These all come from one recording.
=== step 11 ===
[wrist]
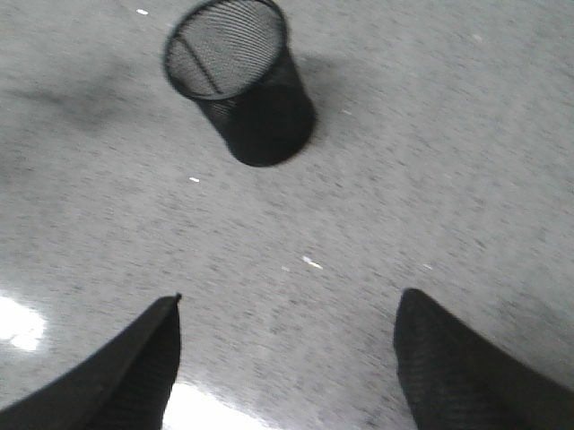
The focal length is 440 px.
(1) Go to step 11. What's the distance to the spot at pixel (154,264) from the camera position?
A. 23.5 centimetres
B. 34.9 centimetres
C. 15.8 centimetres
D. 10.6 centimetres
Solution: B.
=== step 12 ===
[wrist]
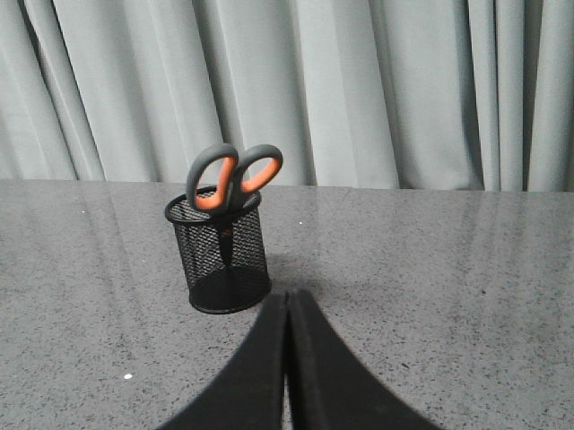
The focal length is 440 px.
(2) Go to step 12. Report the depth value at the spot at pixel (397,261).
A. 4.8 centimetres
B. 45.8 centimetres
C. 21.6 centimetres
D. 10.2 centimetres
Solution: B.
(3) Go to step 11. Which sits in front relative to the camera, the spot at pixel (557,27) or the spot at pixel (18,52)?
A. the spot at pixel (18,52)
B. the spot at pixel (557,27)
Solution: B.
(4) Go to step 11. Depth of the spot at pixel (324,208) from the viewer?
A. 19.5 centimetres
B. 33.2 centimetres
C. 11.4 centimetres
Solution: B.
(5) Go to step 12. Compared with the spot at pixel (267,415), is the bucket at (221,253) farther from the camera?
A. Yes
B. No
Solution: A.
